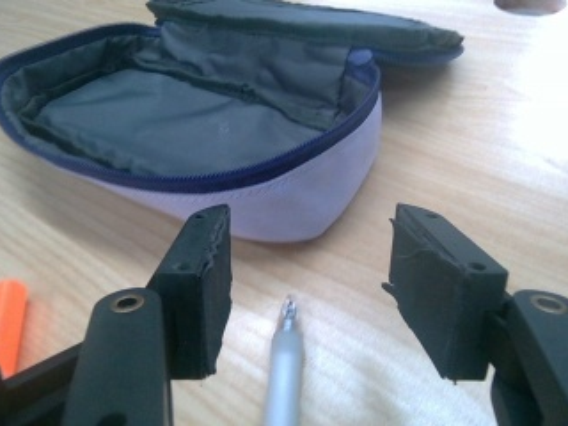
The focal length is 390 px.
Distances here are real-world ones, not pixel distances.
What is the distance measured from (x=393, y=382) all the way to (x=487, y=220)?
86 millimetres

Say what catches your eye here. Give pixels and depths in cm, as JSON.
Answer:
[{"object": "pen", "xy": [284, 373], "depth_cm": 13.0}]

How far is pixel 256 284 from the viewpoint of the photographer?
163mm

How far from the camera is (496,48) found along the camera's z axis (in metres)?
0.263

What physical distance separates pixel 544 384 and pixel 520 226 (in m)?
0.134

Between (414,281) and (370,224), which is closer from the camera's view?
(414,281)

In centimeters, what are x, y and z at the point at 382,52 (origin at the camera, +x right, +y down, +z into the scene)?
(5.1, -8.3, 20.0)

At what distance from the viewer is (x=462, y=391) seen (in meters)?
0.129

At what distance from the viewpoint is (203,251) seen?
0.077 metres

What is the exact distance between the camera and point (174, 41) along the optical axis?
0.893 ft

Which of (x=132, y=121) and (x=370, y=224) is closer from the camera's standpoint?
(x=370, y=224)

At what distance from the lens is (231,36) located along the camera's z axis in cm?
25.0

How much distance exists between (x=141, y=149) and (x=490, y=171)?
0.184 m

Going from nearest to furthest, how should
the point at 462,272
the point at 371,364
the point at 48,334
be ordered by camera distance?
1. the point at 462,272
2. the point at 371,364
3. the point at 48,334

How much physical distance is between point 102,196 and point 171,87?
9.3 centimetres

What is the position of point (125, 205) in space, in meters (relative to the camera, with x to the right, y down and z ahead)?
(-0.084, -0.004, 0.203)

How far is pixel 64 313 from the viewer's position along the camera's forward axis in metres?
0.164

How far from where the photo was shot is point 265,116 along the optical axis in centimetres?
22.7
